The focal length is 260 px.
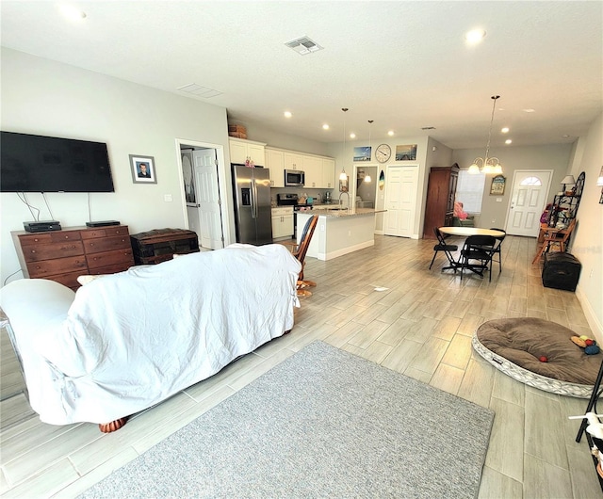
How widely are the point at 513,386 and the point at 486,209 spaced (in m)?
9.05

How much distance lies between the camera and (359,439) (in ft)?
5.16

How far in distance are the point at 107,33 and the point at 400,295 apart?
447 centimetres

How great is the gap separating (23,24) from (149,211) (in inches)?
92.3

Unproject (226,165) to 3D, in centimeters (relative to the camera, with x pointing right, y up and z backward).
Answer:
(-151, 170, -533)

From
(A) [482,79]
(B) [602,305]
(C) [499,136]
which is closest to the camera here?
(B) [602,305]

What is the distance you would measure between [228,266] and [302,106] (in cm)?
392

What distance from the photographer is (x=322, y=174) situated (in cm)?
853

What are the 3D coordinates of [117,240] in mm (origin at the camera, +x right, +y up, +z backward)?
(-2545, 124, -3645)

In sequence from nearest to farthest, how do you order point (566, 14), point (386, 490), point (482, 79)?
point (386, 490), point (566, 14), point (482, 79)

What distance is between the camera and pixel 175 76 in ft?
11.8

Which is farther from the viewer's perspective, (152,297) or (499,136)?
(499,136)

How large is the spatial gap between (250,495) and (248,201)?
518cm

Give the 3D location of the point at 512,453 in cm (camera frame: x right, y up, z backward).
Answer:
(120, -116, -150)

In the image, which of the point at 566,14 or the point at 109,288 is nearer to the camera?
the point at 109,288

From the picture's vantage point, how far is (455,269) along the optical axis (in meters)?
4.84

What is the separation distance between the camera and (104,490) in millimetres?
1306

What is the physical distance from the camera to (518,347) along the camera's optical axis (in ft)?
7.79

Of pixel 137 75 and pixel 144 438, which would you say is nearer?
pixel 144 438

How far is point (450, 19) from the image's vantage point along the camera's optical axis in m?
2.26

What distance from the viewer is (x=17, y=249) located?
3.05m

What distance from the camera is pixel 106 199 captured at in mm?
3783

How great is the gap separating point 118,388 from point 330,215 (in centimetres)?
425
